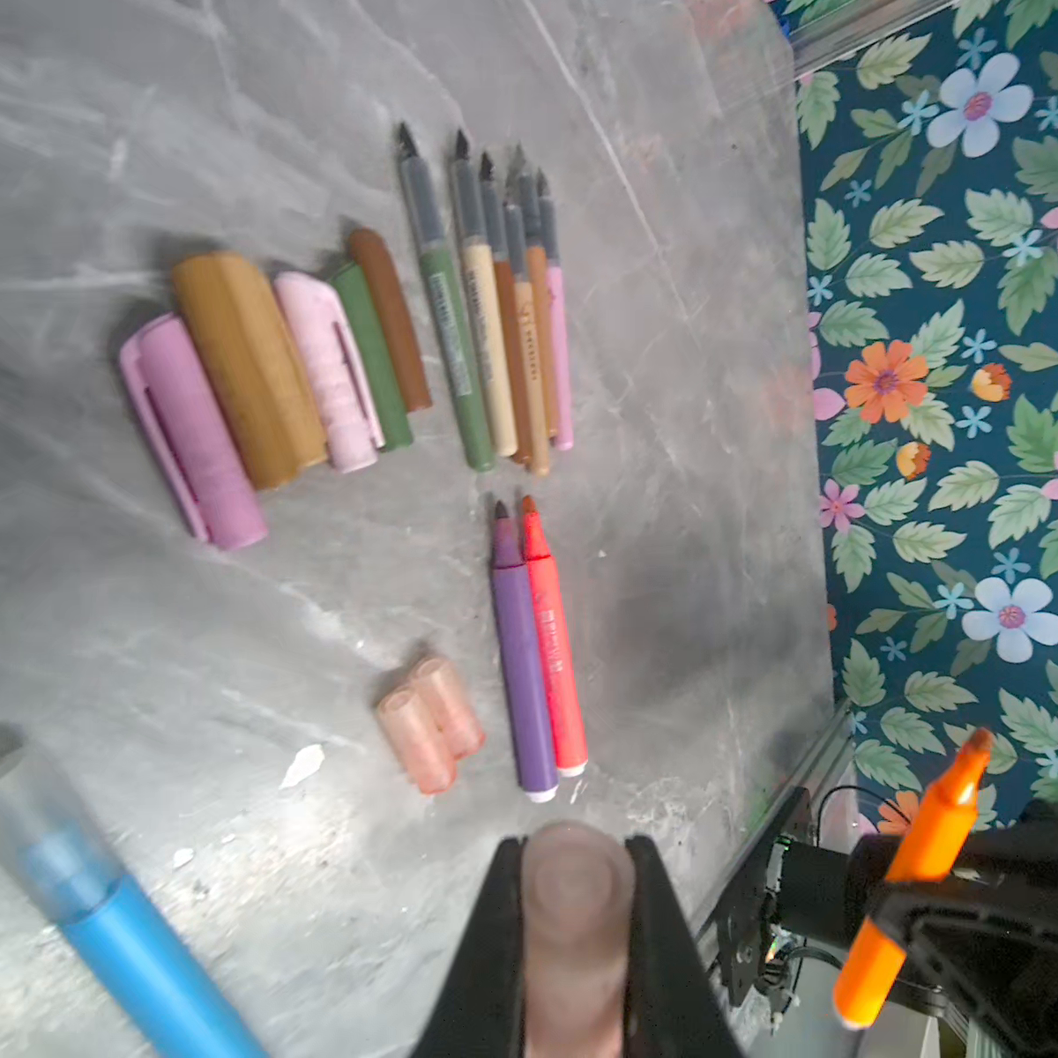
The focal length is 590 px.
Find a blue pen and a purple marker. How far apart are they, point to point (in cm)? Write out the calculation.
Blue pen: pixel (8, 787), depth ~ 12.6 cm
Purple marker: pixel (513, 597), depth ~ 24.8 cm
Difference across the image ~ 9.8 cm
Depth difference = 24.8 - 12.6 = 12.2 cm
Total distance = sqrt(difference across the image**2 + depth difference**2) = sqrt(9.8**2 + 12.2**2) = 15.6 cm
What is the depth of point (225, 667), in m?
0.168
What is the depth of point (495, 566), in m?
0.250
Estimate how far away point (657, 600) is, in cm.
36.7
